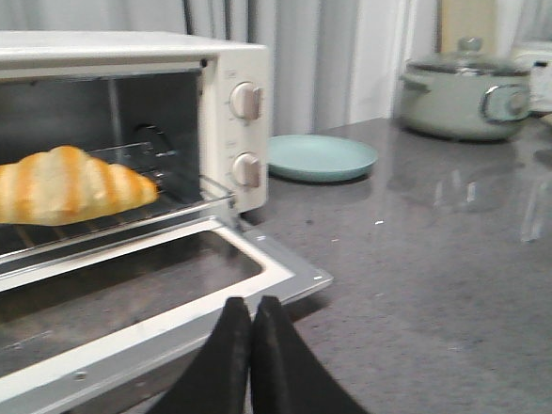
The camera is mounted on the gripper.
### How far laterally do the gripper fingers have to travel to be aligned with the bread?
Left: 5.4in.

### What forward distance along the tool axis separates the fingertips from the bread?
About 9.1in.

